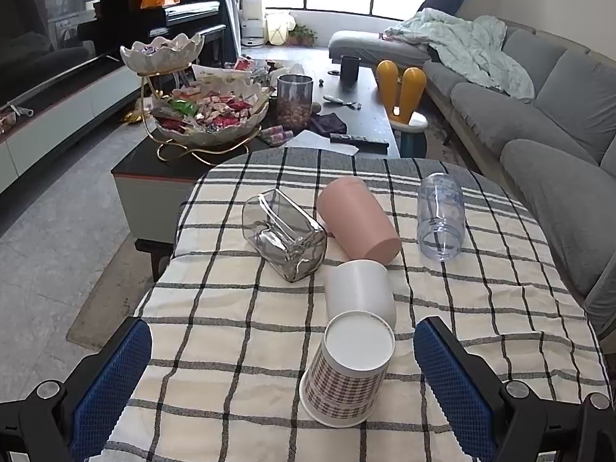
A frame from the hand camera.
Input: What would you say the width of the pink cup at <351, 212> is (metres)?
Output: 0.066 m.
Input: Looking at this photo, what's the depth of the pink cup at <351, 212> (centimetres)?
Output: 38.9 cm.
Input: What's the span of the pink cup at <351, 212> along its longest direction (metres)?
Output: 0.120 m.
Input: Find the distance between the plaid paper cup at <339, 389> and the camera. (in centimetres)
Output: 22.3 cm.
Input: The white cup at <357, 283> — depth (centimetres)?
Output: 30.5 cm.
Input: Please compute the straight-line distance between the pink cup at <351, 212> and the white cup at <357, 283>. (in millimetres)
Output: 110 mm.
